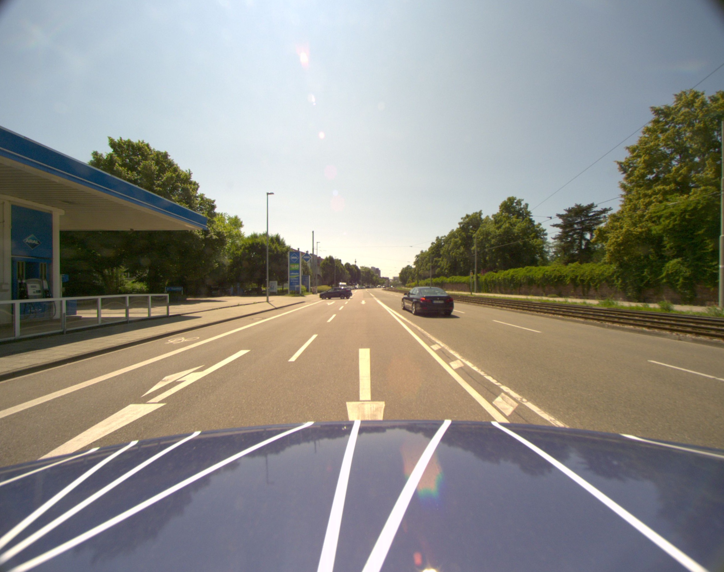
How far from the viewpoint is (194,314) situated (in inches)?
555

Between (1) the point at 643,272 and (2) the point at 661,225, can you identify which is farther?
(1) the point at 643,272

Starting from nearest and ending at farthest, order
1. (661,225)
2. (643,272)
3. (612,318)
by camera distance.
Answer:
(612,318) → (661,225) → (643,272)

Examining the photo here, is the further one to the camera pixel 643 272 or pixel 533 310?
pixel 643 272

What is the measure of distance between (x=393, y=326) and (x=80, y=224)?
16230 millimetres

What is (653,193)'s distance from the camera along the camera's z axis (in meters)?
20.6

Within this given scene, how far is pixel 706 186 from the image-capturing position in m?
17.1

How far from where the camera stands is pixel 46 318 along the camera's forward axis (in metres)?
10.5

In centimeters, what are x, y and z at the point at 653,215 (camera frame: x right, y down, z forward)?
(2178, -525, 2036)

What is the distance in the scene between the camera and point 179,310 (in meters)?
17.6

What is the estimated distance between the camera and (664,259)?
62.2 ft

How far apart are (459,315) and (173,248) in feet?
92.3

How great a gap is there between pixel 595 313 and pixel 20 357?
2227 centimetres

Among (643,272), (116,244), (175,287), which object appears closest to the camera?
(643,272)

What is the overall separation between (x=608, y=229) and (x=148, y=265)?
4222 centimetres

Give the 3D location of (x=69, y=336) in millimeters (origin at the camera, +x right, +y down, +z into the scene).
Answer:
(-8949, 1548, 8011)

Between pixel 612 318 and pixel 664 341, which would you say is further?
pixel 612 318

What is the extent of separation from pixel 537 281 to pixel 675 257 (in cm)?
1082

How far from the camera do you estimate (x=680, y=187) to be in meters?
19.3

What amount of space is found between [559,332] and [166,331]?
1359 cm

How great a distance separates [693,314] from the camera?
12720 millimetres

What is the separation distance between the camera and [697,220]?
55.3ft

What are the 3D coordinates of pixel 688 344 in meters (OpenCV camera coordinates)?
(8.51, 1.53, 7.08)
